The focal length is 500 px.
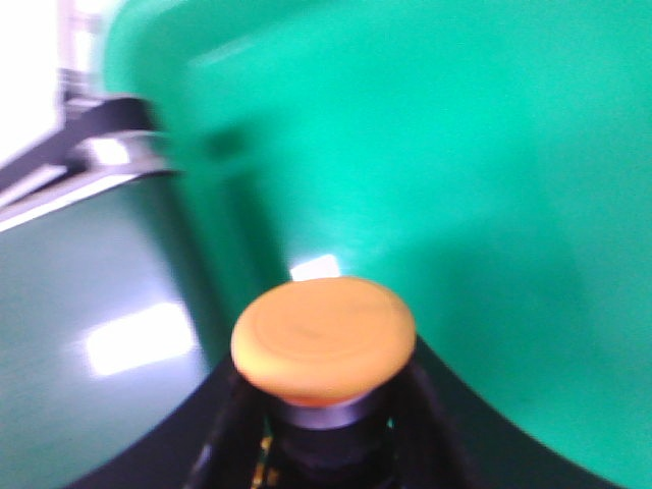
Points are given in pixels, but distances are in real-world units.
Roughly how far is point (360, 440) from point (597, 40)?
7.41 inches

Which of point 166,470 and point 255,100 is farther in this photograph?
point 255,100

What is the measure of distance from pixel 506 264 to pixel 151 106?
14.9 centimetres

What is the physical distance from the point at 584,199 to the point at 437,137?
63mm

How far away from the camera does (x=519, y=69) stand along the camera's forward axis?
0.680 ft

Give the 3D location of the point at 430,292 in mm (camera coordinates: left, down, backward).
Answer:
(-45, 25, -211)

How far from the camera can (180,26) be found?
0.20m

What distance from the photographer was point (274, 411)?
92 millimetres

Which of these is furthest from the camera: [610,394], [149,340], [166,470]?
[610,394]

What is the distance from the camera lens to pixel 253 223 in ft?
0.70

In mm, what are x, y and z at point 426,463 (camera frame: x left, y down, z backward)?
(-14, 31, -67)

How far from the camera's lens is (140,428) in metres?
0.16

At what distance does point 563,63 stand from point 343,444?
0.18 m

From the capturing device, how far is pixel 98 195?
16.2 centimetres

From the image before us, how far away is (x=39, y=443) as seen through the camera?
0.539 ft

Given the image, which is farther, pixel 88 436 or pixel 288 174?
pixel 288 174

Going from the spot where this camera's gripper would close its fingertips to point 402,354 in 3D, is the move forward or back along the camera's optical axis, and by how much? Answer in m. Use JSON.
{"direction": "back", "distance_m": 0.026}

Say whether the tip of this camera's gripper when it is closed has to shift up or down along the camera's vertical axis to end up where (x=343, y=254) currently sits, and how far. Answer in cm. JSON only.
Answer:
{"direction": "up", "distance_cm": 2.3}

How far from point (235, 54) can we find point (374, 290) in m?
0.16

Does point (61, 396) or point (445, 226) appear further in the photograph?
point (445, 226)

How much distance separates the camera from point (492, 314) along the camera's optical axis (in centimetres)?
20.7

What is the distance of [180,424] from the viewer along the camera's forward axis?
0.08 meters

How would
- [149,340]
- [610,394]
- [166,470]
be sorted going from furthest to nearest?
[610,394] > [149,340] > [166,470]

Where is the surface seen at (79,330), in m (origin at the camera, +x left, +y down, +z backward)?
(0.078, 0.031, -0.162)

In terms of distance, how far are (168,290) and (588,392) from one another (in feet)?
0.55

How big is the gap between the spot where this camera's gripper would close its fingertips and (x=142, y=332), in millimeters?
74

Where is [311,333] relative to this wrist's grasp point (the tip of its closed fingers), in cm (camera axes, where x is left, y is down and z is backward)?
(0.5, -1.3, 2.4)
